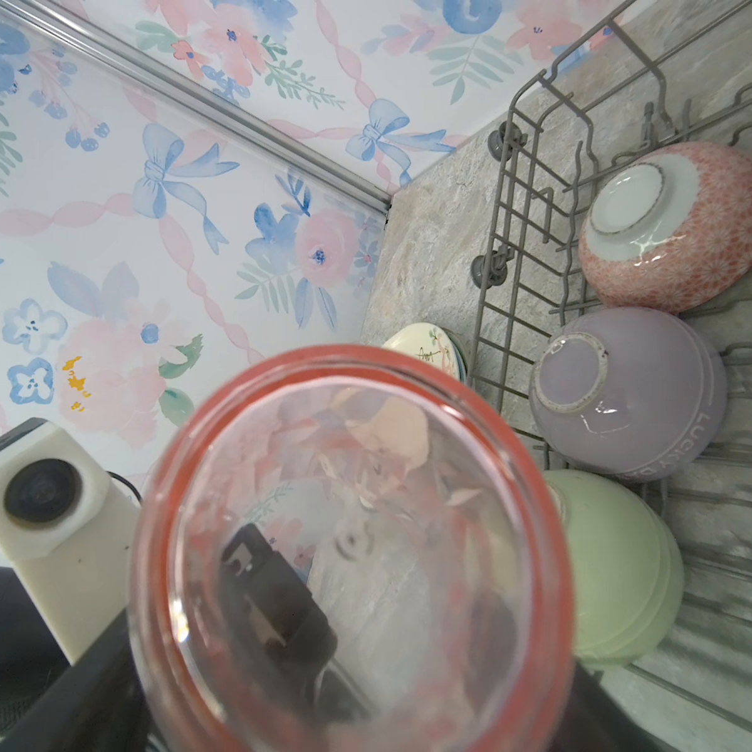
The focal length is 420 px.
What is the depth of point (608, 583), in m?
0.227
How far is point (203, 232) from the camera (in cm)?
70.1
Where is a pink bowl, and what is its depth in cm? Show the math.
Location: (680, 225)
Edge pixels: (639, 159), (723, 290)
Apparent span = √((723 - 639)² + (290 - 159)²) = 156 px
Actual span ≈ 9.5 cm
Depth = focal length × actual span / apparent span = 420 × 9.5 / 156 = 25.6 cm
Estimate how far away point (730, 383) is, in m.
0.261
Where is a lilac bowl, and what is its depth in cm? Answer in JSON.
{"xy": [626, 393], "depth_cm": 24.9}
